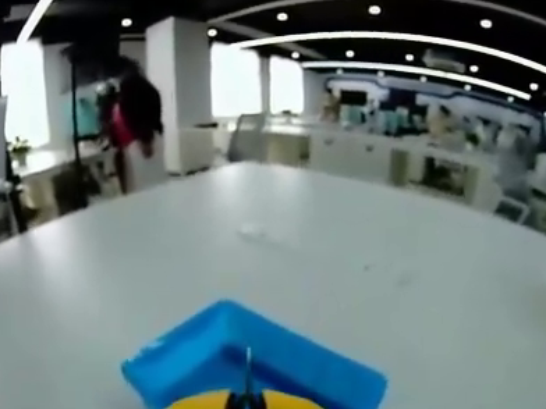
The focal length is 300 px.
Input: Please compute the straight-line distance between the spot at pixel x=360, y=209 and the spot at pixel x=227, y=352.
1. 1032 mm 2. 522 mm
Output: 2
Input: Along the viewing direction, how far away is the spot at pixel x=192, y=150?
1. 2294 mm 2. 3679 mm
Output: 2
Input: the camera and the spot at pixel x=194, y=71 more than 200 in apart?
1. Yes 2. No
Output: 2
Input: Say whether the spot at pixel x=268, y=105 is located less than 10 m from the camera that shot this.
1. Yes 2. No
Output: 1
